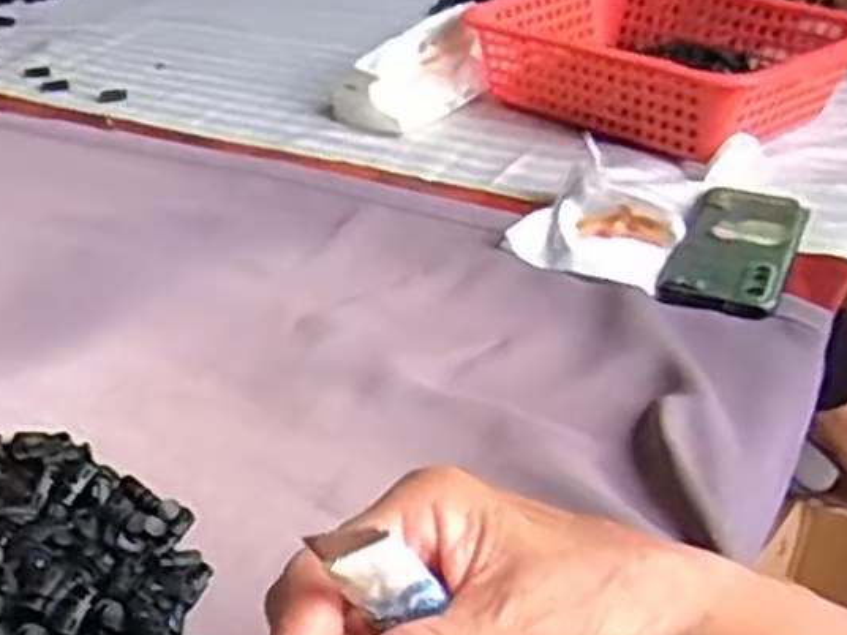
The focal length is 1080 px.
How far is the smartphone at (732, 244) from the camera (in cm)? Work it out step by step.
Edges: (676, 242), (793, 264)
True size parallel to the image plane ≈ 8.4 cm
Apparent size = √((793 - 676)² + (264 - 242)²) = 119 px
Depth = focal length × true size / apparent size = 1080 × 8.4 / 119 = 76.2 cm
